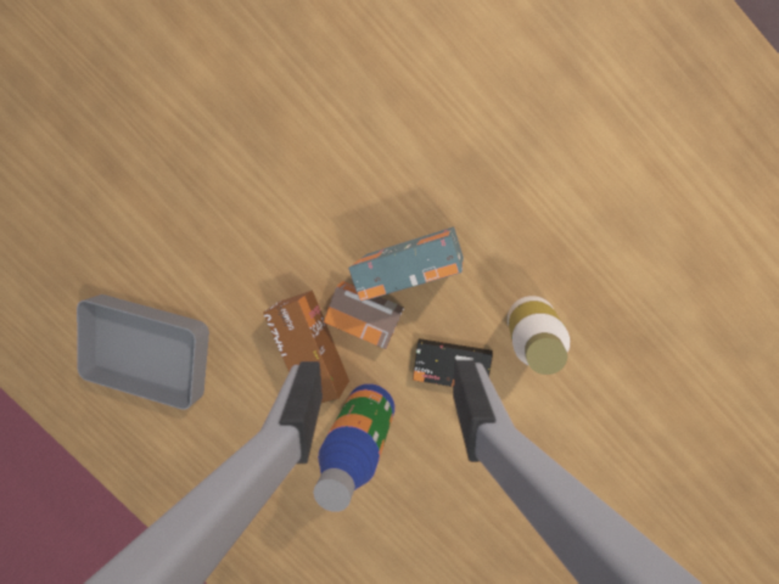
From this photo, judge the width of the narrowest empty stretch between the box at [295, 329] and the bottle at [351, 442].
10 mm
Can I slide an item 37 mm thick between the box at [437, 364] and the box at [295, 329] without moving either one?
yes
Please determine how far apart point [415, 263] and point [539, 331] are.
111 mm
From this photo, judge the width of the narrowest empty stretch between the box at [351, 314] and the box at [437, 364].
26 mm
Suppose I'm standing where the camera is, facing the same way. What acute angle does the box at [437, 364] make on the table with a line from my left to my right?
6°
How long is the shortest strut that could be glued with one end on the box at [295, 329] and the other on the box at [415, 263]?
67 mm
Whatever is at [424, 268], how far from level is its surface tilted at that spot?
0°
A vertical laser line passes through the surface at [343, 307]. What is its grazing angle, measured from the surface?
90°
